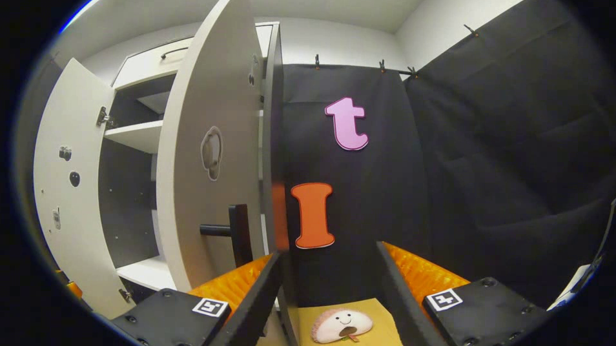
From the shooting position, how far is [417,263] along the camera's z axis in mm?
105

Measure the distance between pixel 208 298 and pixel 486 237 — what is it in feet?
3.082

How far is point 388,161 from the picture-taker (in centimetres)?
86.6

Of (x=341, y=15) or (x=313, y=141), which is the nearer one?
(x=313, y=141)

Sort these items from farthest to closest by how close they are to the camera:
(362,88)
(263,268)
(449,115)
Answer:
(362,88)
(449,115)
(263,268)

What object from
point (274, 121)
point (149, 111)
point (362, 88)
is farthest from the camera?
point (362, 88)

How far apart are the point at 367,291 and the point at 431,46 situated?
1988 mm

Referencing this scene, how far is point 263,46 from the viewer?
0.391 metres

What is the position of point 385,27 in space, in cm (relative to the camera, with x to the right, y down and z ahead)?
(82.5, -179.1, 158.6)

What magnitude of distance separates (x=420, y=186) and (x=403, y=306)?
912mm

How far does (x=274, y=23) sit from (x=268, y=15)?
5.659 ft

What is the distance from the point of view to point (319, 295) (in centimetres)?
77.4

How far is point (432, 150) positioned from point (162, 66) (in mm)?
1114

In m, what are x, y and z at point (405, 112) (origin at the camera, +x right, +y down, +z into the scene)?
(0.492, -0.342, 0.913)

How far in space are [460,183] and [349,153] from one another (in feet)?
1.713

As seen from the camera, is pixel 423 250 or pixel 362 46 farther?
pixel 362 46

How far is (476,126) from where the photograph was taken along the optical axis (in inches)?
24.90

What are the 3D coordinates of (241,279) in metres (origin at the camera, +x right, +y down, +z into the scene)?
(-0.041, 0.075, 0.107)

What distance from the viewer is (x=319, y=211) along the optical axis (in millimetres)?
813

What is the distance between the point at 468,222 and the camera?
65.6 cm

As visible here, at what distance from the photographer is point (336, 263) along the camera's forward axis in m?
0.795

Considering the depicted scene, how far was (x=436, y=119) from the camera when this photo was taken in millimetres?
827

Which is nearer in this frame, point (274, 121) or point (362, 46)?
point (274, 121)
